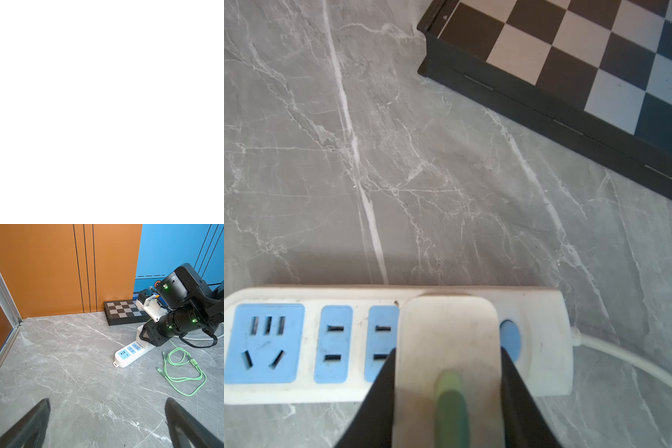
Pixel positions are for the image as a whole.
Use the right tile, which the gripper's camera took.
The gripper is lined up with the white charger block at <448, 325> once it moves 1 mm to the left and 28 mm up.
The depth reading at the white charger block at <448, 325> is 75 mm.
